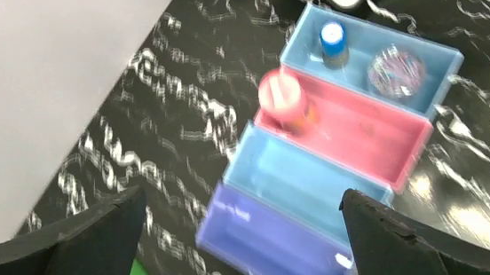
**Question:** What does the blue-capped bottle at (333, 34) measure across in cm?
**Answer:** 2.7 cm

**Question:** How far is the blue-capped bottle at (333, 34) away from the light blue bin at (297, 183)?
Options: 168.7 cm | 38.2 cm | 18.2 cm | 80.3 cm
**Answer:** 18.2 cm

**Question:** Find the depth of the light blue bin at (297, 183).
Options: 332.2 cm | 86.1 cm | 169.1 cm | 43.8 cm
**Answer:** 43.8 cm

